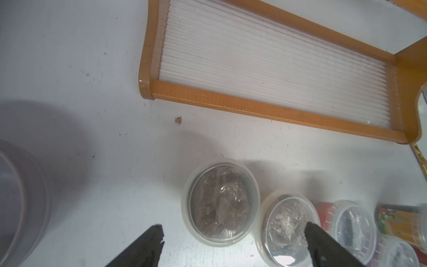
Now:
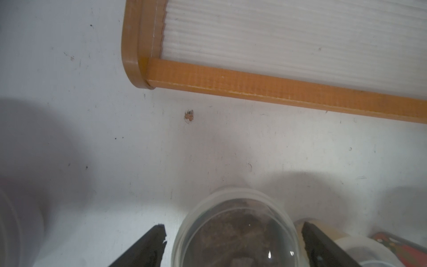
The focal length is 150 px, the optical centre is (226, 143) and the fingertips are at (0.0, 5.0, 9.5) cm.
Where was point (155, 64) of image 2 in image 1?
[158, 84]
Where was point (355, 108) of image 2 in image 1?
[285, 118]
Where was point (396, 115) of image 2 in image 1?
[308, 123]
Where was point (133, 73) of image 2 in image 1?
[144, 88]
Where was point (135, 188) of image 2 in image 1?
[134, 172]
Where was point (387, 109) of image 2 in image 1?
[303, 119]
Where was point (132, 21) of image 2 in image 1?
[146, 57]
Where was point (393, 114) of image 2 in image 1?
[306, 122]
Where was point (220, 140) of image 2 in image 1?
[201, 138]
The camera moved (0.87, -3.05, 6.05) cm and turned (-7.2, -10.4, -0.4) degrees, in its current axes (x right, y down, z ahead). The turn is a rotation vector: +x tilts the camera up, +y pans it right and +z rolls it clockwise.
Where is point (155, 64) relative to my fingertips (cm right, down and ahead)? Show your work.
In image 1: (158, 84)
Lens distortion: small
With the camera's turn undone = (158, 84) rotated by (7.2, 10.4, 0.4) degrees = (186, 65)
Shift in x = 186 - 155 = 31 px
Pixels from centre = 186 - 226 = -40 px
Depth = (focal length · move right - pixels from centre · move ahead) / shift = (150 · 0.87 - (-40) · 6.05) / 31 = (130.5 - (-242)) / 31 = 372.5 / 31 = 12.0 cm
Right of the camera ≈ -5.7 cm
Down from the camera ≈ -6.0 cm
From the fingertips = (right, down, depth) - fingertips = (-5.7, -6.0, 12.0) - (0.0, 5.0, 9.5) = (-5.7, -11.0, 2.5) cm
Between the fingers? no
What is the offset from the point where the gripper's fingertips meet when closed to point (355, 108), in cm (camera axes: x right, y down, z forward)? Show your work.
In image 1: (285, 118)
Lens distortion: small
With the camera's turn undone = (285, 118) rotated by (7.2, 10.4, 0.4) degrees = (322, 95)
Shift in x = 322 - 355 = -33 px
Pixels from centre = 322 - 226 = 96 px
Depth = (focal length · move right - pixels from centre · move ahead) / shift = (150 · 0.87 - 96 · 6.05) / (-33) = (130.5 - 580.8) / (-33) = -450.3 / (-33) = 13.6 cm
Right of the camera = (x - centre x) · depth / focal length = (355 - 226) · 13.6 / 150 = 11.7 cm
Down from the camera = (y - centre y) · depth / focal length = (108 - 143) · 13.6 / 150 = -3.2 cm
From the fingertips = (right, down, depth) - fingertips = (11.7, -3.2, 13.6) - (0.0, 5.0, 9.5) = (11.7, -8.2, 4.1) cm
Between the fingers? no
